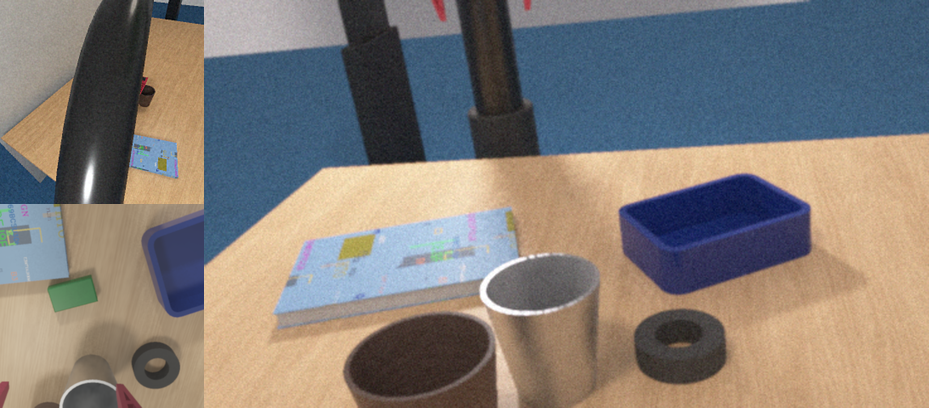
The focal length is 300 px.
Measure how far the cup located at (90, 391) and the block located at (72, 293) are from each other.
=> approx. 14.2 centimetres
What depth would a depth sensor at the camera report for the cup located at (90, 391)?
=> approx. 40.1 centimetres
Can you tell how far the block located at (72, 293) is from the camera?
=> approx. 34.9 centimetres
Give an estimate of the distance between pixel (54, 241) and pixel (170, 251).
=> approx. 13.6 centimetres
